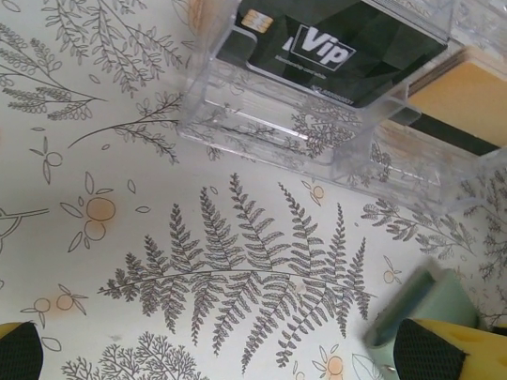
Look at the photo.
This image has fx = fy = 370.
Q1. tool tip to the orange card at (469, 100), in tool frame
A1. right 13.2 cm; up 3.8 cm; forward 12.2 cm

Q2. Relative to where the hand is now, is the card holder at (422, 302) left or right?
A2. right

Q3. To get the tool pointing straight at the black chip card marked Vip at (329, 44), which way do I go and by how much?
A3. right 5.1 cm; up 6.5 cm

Q4. What's the approach distance from the fingertips to the card holder at (422, 302)?
A4. 10.7 cm

